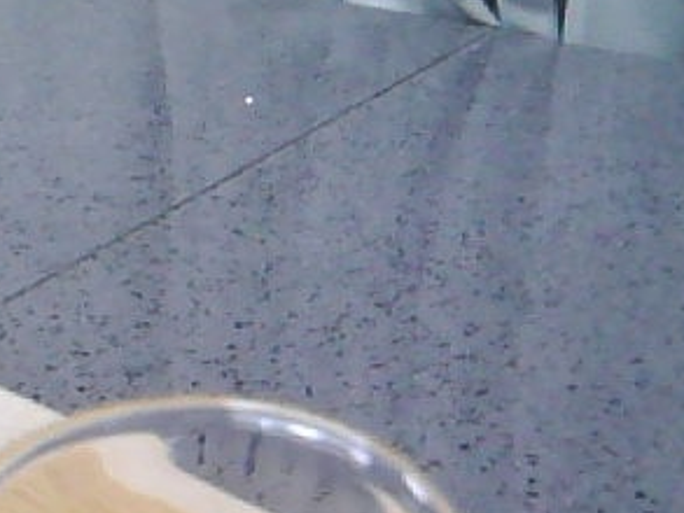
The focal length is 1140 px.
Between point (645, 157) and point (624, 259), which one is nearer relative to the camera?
point (624, 259)

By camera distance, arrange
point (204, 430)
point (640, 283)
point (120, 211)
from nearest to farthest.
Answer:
point (204, 430) < point (640, 283) < point (120, 211)

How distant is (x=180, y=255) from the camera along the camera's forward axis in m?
0.325

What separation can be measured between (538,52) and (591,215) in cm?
15.0

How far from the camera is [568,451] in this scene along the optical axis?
24.8 centimetres

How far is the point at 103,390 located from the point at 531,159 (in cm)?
18.9

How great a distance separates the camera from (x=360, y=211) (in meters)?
0.356

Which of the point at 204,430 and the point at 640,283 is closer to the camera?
the point at 204,430

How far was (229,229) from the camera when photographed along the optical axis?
341mm

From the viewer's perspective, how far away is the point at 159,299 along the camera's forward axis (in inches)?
11.85

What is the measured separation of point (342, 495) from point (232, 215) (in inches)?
6.11

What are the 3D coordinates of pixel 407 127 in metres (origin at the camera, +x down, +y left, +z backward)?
(-0.046, -0.023, -0.420)

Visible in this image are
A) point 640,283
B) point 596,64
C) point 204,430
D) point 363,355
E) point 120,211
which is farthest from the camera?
point 596,64

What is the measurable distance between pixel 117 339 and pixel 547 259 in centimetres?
12.5

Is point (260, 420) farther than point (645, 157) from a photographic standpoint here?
No

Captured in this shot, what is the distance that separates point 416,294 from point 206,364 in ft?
0.214

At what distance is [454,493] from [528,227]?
0.132m

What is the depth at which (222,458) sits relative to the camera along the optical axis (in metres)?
0.226

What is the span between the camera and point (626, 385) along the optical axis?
273 millimetres

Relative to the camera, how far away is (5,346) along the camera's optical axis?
277 mm

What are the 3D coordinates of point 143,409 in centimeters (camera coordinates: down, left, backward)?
(2.5, 3.2, -18.3)

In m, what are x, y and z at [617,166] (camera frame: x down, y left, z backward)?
(-0.029, -0.090, -0.392)

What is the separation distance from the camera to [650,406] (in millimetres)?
265
